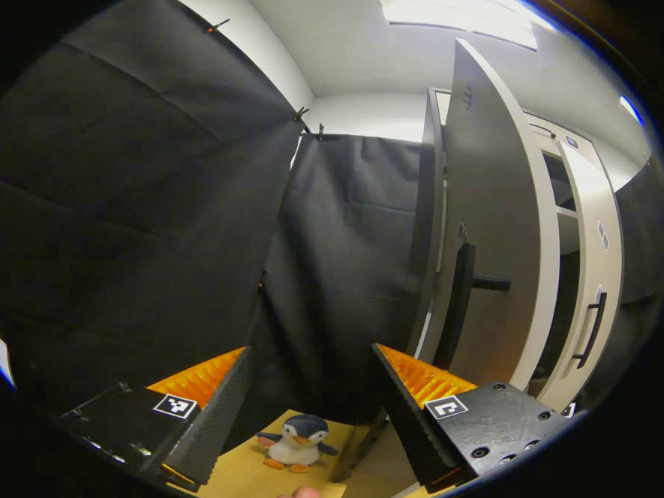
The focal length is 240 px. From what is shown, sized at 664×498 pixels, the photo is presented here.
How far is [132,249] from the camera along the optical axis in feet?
1.403

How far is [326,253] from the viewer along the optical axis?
0.959 metres

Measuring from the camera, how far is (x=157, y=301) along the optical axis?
50.6cm

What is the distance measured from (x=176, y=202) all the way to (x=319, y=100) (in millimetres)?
2049

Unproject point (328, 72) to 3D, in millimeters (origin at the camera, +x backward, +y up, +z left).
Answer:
(-1687, 1892, 2)

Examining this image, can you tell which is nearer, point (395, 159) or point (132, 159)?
point (132, 159)

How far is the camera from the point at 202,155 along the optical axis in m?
0.573

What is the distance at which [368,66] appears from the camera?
1529 millimetres

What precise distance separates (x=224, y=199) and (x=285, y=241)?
35.0cm

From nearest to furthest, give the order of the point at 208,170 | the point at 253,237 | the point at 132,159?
the point at 132,159
the point at 208,170
the point at 253,237

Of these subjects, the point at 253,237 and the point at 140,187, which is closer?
the point at 140,187

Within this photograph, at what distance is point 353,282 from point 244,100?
34.64 inches

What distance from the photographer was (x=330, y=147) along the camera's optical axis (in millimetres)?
1069

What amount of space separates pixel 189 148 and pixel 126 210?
0.859 ft

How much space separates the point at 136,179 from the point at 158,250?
214mm

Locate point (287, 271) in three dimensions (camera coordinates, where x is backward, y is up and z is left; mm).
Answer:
(-957, -103, 179)

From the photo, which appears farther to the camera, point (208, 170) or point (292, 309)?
point (292, 309)

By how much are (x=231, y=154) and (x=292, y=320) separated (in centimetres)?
73.7

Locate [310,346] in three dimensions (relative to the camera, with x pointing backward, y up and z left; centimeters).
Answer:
(-89.0, -44.7, 8.3)

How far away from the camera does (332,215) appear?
99.2 centimetres

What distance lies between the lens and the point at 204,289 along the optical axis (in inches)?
25.93

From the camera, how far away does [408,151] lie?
100.8cm

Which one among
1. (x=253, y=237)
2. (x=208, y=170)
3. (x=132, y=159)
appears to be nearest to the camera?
(x=132, y=159)
